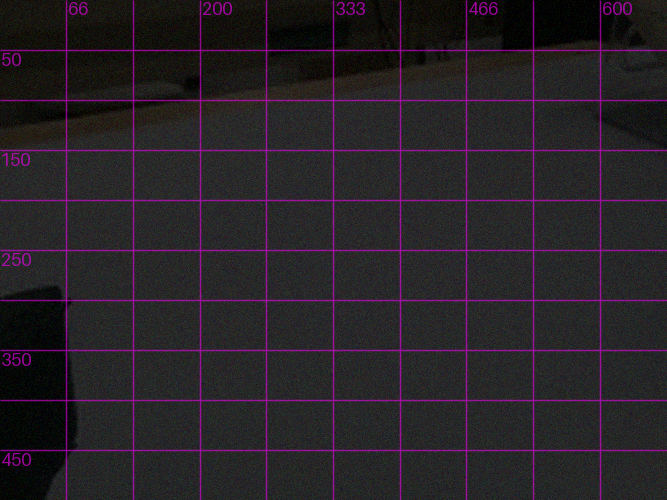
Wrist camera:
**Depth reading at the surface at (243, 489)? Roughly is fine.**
19 cm

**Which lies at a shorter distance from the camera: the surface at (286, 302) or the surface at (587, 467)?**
the surface at (587, 467)

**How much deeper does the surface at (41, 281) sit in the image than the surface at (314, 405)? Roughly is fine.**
6 cm

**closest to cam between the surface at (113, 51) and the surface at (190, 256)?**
the surface at (190, 256)

